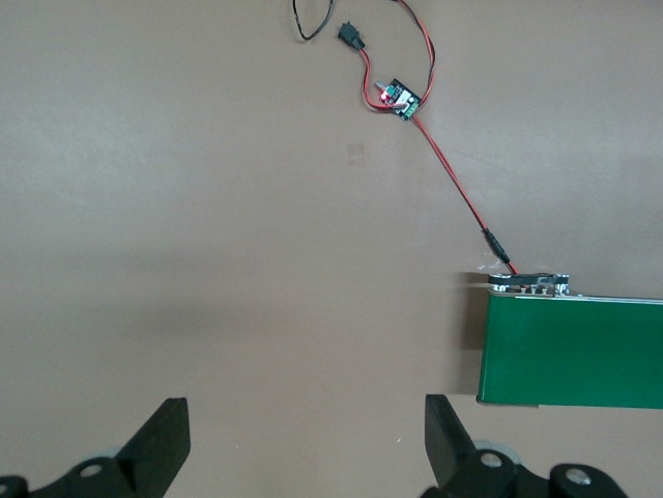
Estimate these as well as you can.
camera-to-surface at 432,160 distance (centimetres):
57
camera-to-surface at 21,90 distance (centimetres):
54
camera-to-surface at 247,213 distance (centimetres):
57
camera-to-surface at 19,150 distance (centimetres):
55
camera-to-surface at 226,426 distance (centimetres):
61
camera-to-surface at 242,275 distance (centimetres):
58
sensor-to-surface at 156,449 distance (centimetres):
12
